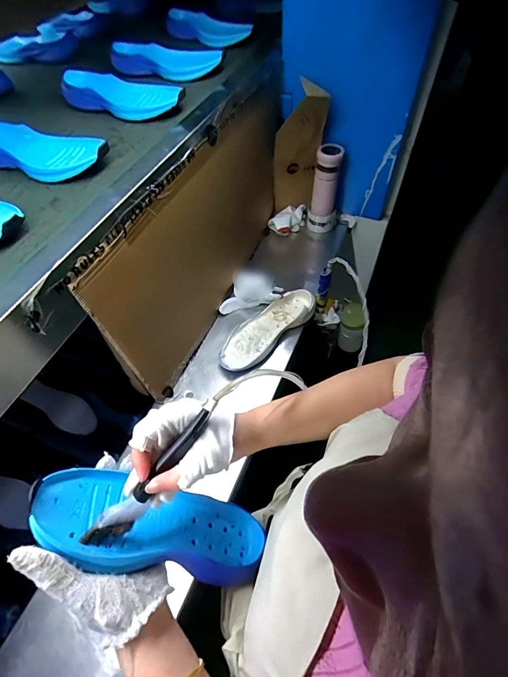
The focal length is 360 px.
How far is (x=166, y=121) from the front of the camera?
0.66 m

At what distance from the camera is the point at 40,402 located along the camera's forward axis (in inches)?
31.05

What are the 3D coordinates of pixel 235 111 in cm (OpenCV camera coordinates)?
(-3.6, -44.6, 70.1)

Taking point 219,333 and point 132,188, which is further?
point 219,333

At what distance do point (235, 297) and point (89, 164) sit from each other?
45.2 cm

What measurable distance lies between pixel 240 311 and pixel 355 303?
0.31 m

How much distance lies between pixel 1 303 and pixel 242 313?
1.858 feet

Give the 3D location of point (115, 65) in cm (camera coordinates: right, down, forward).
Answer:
(-30.2, -59.6, 77.7)

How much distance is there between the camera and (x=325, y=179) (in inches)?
38.38

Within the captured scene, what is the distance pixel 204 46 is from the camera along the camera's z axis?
877mm

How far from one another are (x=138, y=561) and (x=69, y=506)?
0.08 m

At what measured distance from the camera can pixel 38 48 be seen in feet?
2.82

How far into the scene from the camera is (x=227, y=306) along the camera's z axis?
910 mm

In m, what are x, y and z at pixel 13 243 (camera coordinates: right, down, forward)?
(-0.317, -0.125, 0.469)

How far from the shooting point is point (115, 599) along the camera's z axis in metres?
0.30

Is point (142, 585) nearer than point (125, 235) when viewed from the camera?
Yes

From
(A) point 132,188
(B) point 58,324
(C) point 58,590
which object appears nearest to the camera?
(C) point 58,590

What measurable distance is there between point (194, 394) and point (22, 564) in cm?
53.5

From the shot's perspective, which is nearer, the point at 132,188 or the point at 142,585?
the point at 142,585

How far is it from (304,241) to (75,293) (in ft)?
2.62

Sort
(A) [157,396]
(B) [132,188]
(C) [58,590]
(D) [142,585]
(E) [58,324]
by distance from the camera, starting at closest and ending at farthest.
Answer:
(C) [58,590] → (D) [142,585] → (B) [132,188] → (E) [58,324] → (A) [157,396]

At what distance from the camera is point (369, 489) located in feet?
0.30

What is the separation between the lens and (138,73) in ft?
2.56
